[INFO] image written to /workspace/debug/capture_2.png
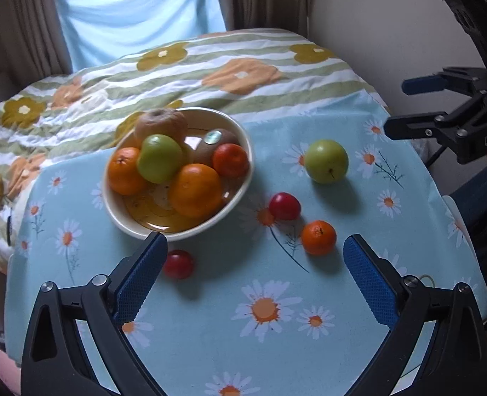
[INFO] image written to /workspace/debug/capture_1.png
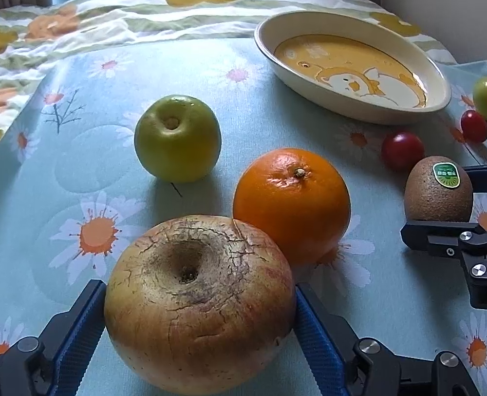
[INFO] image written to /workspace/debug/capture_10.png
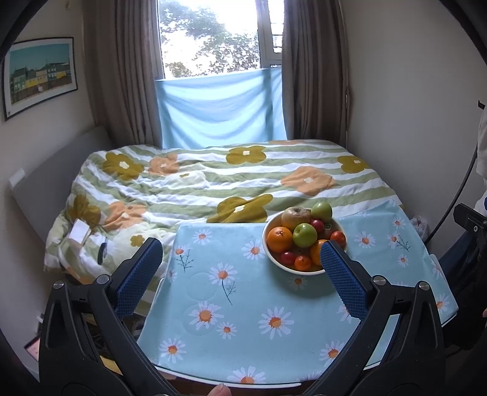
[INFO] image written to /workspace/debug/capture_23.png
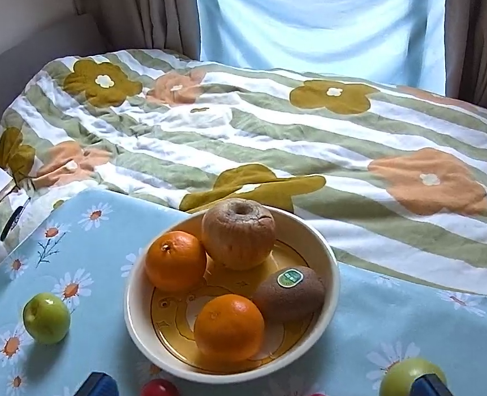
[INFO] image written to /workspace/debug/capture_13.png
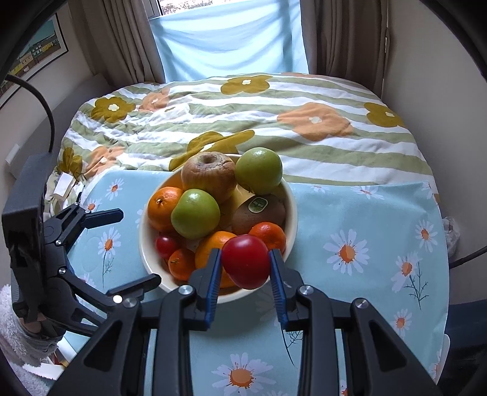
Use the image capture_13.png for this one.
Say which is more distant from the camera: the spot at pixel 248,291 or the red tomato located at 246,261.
spot at pixel 248,291
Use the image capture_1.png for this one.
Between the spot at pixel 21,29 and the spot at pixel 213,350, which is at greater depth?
spot at pixel 21,29
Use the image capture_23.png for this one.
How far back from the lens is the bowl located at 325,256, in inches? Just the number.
12.4
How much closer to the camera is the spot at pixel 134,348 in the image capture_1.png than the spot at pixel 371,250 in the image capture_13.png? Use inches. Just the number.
4.5
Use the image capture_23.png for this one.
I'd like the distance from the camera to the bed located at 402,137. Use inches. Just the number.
33.9
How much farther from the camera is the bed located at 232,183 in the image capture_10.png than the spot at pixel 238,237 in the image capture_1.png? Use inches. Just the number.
35.8
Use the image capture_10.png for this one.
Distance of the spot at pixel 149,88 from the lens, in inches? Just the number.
49.4
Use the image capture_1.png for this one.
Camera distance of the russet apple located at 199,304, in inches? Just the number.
3.3
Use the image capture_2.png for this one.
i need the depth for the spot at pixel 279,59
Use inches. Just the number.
30.3
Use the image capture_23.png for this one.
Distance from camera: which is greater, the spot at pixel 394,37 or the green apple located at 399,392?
spot at pixel 394,37
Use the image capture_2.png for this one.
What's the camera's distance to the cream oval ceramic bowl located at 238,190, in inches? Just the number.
9.1
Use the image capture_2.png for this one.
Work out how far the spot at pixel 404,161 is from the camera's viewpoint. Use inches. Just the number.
10.6
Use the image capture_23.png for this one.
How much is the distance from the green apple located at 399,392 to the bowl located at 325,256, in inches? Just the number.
5.7
